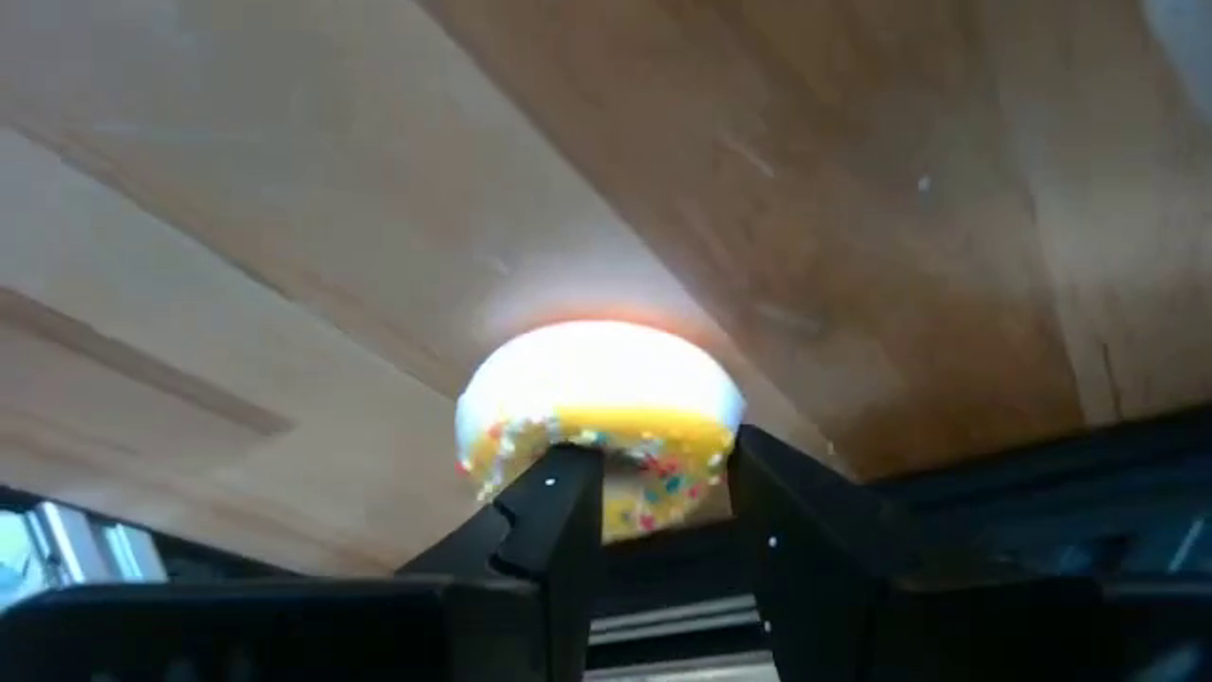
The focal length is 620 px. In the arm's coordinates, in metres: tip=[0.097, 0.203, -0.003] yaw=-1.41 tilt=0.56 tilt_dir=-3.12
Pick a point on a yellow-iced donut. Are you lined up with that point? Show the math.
Yellow-iced donut: at (603, 385)
Going straight down, the gripper lands at: (676, 446)
Offset right in the image ≈ -0.012 m
Offset up in the image ≈ 0.020 m
Image right, in the arm's axes = (cos(yaw), sin(yaw)) = (cos(-1.41), sin(-1.41)) = (0.160, -0.987)
Image up, in the arm's axes = (-sin(yaw), cos(yaw)) = (0.987, 0.160)
Move = offset right × image right + offset up × image up = -0.012 × (0.160, -0.987) + 0.020 × (0.987, 0.160) = (0.018, 0.015) m
Target = tip + move = (0.097, 0.203) + (0.018, 0.015) = (0.115, 0.218) m
Length of the move = √(0.018² + 0.015²) = 0.023 m
Lined up (within 0.02 m)? 0.023 ≥ 0.02, so no
